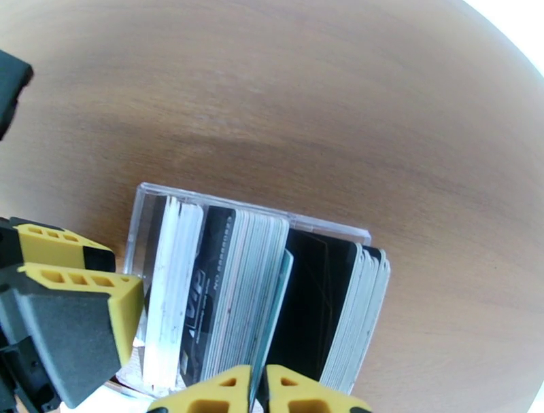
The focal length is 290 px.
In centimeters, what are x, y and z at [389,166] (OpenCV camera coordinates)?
(8.1, -3.8, 17.5)

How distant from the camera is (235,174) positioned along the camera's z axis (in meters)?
0.17

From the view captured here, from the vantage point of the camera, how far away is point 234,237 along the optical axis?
100mm

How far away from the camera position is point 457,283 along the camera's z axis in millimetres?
184

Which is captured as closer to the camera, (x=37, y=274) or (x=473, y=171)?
(x=37, y=274)

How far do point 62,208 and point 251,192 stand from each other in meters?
0.13

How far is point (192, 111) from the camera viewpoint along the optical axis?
0.16 metres

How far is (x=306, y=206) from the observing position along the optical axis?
0.17 meters

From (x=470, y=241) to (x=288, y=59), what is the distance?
19.4 centimetres

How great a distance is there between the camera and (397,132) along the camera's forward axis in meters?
0.17

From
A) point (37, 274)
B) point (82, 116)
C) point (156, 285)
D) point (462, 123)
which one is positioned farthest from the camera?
point (462, 123)

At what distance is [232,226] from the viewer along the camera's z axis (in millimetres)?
102

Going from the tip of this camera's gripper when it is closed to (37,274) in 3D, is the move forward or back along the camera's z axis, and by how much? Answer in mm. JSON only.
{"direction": "back", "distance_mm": 19}

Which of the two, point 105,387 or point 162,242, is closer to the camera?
point 162,242

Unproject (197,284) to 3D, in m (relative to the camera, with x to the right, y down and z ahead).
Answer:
(-0.028, 0.024, 0.110)

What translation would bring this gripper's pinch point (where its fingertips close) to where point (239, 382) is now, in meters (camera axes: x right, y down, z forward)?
(-0.011, -0.003, -0.016)

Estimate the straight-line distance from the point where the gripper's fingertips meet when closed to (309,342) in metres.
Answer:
0.02

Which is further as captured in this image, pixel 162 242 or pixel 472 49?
pixel 472 49

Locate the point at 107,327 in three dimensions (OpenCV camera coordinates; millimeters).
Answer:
(-59, 38, 87)

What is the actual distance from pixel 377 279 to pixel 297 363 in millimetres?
45

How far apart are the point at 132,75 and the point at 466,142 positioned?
0.26m

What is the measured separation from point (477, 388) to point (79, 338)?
1.118 ft

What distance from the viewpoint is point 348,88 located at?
6.72 inches

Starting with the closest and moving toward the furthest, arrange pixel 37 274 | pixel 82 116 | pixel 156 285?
pixel 37 274
pixel 156 285
pixel 82 116

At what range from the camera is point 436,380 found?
0.19 m

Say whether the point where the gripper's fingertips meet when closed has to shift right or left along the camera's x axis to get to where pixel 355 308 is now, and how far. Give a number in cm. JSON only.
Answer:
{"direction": "right", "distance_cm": 2.8}

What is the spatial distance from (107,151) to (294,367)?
164 millimetres
